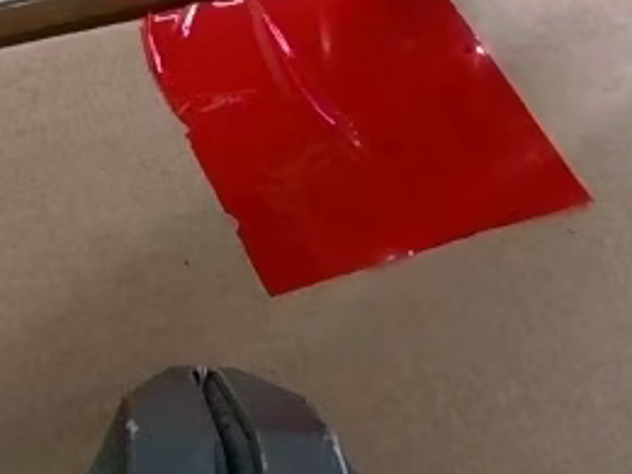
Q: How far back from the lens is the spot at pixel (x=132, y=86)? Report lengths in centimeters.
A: Roughly 11.8cm from the viewpoint.
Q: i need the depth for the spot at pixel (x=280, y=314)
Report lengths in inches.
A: 4.3in or so.
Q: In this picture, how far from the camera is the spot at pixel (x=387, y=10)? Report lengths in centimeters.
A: About 13.4cm from the camera.
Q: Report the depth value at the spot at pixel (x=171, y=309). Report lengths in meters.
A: 0.105m, roughly.
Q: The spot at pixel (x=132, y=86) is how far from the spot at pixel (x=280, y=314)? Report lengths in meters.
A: Straight line: 0.034m.
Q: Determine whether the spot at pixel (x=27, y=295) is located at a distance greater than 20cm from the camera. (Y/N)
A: N
